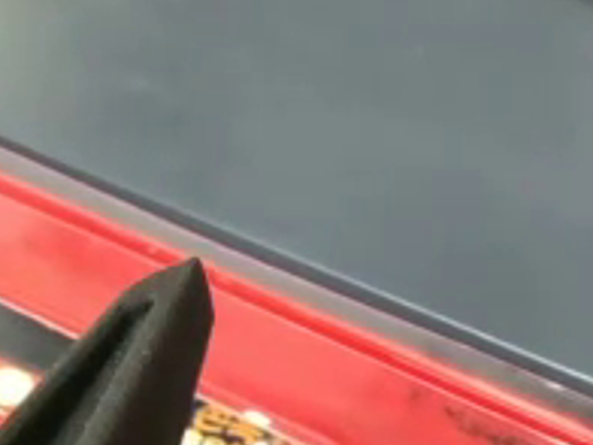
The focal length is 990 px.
- Estimate depth: point <400, 192>.
(A) 472 mm
(B) 292 mm
- B
- What distance is point <567, 361> from the camera at?
(A) 141 mm
(B) 749 mm
(C) 246 mm
(D) 429 mm
- C
- As seen in the photo, which lies farther from the camera: point <446, 152> or point <476, 434>?
(A) point <446, 152>
(B) point <476, 434>
- A
- For this image, determine the depth of point <506, 86>.
(A) 172 mm
(B) 318 mm
- B
- How far does the camera sit from point <367, 210>?
(A) 289 mm
(B) 201 mm
- A
- How far is point <367, 210> away from point <506, 86>?
(A) 138 mm
(B) 48 mm
(C) 69 mm
(D) 97 mm
- C
- Checking: how far is point <316, 201> from my camera right now?
(A) 72 mm
(B) 184 mm
(C) 293 mm
(D) 115 mm
- C
- Tell me how far it is between point <446, 152> and point <316, 201>.
(A) 79 mm
(B) 147 mm
(C) 42 mm
(D) 23 mm
- C
